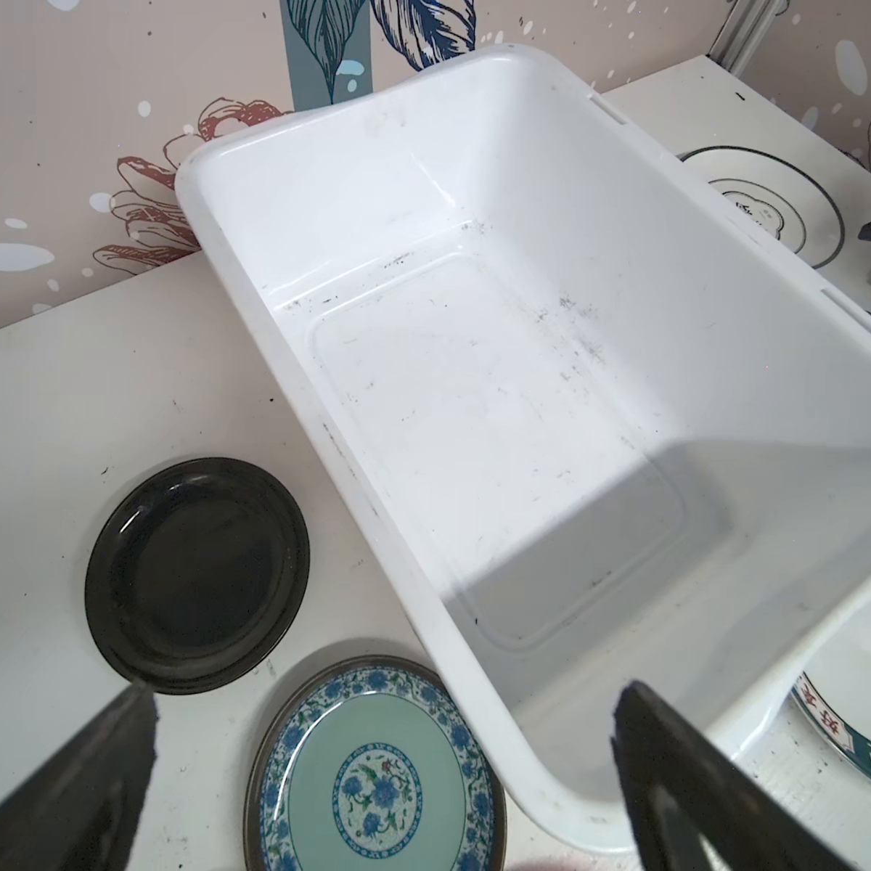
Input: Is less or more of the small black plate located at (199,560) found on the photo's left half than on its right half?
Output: more
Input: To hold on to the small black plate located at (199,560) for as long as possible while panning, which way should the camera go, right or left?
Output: left
